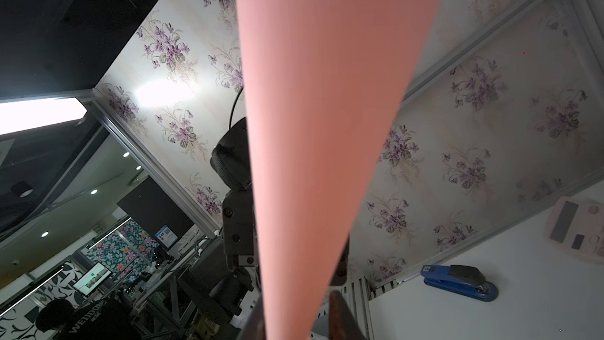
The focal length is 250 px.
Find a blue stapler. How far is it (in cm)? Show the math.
Pixel: (462, 280)
Edge pixels: (456, 293), (464, 265)
Size in the image = sqrt((464 - 456)**2 + (293 - 265)**2) = 29 px
Physical size ~ 6.5 cm
Depth = focal length * physical size / size in the image = 250 * 6.5 / 29 = 56.0 cm
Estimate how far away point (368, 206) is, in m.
0.72
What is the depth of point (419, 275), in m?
0.68
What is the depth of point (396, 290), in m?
0.67
